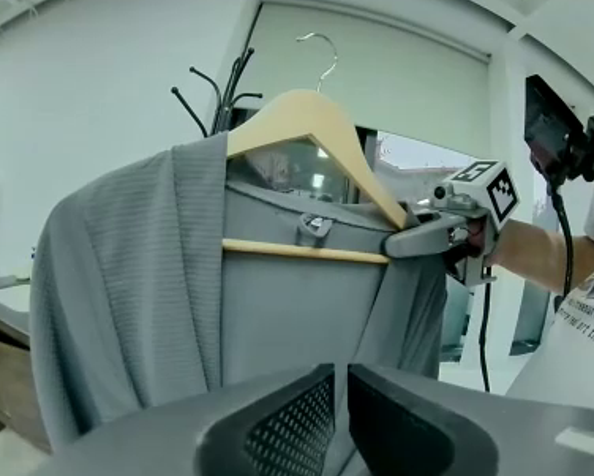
Depth comparison between the point at (179, 78) and the point at (432, 151): which is farther? Answer: Farther: the point at (432, 151)
How far away from the viewer does the point at (343, 209) sit? Answer: Depth: 24.8 cm.
Tell me the distance between the camera and the point at (417, 296). Answer: Maybe 26.5 cm.
Need depth of the point at (462, 228) from the camera. Answer: I'd estimate 23.3 cm.
dist the point at (462, 228) to the point at (432, 151)? Answer: It's about 123.6 cm.
